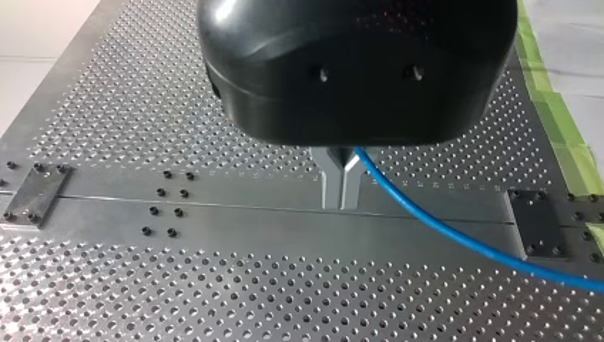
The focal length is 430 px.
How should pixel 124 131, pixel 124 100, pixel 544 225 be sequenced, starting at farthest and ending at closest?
1. pixel 124 100
2. pixel 124 131
3. pixel 544 225

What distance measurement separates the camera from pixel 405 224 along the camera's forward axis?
0.532 m

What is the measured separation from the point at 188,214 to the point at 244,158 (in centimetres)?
11.3

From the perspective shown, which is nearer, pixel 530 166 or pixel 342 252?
pixel 342 252

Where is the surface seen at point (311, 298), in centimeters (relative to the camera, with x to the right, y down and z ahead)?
(0.5, 12.3, 46.8)

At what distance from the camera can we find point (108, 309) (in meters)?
0.457

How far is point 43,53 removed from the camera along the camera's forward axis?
76.4cm

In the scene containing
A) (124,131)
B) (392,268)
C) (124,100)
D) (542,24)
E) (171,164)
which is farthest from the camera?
(542,24)

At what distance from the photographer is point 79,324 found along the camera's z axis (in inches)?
17.61

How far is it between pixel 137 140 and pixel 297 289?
32.6 centimetres

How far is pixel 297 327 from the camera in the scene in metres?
0.451

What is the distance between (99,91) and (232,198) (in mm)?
315

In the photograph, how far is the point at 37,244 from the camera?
19.95 inches

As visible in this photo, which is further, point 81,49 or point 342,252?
point 81,49

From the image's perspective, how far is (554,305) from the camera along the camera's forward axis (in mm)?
468

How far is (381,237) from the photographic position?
0.519 m

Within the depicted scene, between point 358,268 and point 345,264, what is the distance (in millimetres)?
15

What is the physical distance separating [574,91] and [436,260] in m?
0.422

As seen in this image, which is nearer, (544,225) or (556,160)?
(544,225)

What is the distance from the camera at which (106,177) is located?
0.573 metres

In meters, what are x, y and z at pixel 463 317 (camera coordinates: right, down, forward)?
(0.165, 0.140, 0.458)

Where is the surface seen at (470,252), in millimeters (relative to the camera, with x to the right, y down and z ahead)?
(191, 80, 508)

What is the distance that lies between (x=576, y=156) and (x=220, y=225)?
499 millimetres
